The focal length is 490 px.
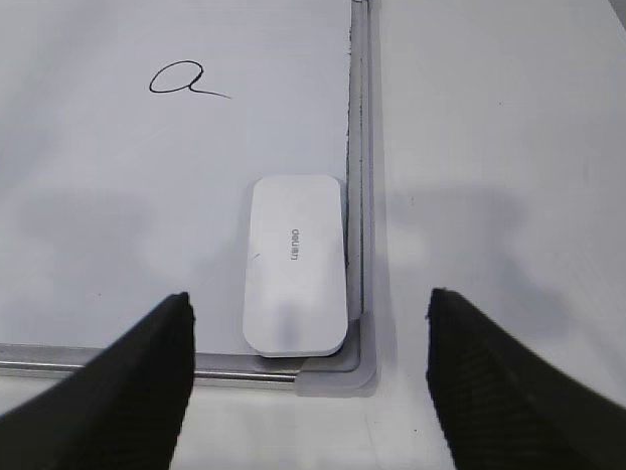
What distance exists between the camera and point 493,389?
8.5cm

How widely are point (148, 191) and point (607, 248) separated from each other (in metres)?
0.35

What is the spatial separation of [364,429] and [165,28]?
0.45 meters

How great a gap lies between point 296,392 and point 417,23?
413 millimetres

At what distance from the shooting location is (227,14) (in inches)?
21.20

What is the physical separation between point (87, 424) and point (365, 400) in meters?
0.26

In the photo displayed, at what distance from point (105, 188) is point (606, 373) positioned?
1.245 ft

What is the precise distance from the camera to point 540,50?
499 mm

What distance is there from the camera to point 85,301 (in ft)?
1.11

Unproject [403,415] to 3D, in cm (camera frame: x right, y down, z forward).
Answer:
(5.4, 10.8, 30.3)

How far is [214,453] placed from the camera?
11.44 inches

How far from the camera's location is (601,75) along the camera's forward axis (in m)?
0.47

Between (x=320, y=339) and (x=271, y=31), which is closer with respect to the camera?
(x=320, y=339)

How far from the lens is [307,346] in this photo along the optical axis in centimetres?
29.8

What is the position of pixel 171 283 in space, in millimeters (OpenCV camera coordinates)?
(-99, 34, 347)

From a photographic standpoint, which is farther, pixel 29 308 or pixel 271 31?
pixel 271 31

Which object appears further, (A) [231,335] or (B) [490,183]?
(B) [490,183]

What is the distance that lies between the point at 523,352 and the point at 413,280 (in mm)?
266

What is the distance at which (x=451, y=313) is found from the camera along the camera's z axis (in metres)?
0.10

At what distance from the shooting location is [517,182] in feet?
1.32

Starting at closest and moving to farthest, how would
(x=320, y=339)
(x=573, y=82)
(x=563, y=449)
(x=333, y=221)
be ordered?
(x=563, y=449) < (x=320, y=339) < (x=333, y=221) < (x=573, y=82)

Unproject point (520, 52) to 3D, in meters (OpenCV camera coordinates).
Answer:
(0.211, -0.185, 0.498)

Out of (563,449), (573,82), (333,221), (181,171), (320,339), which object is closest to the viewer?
(563,449)
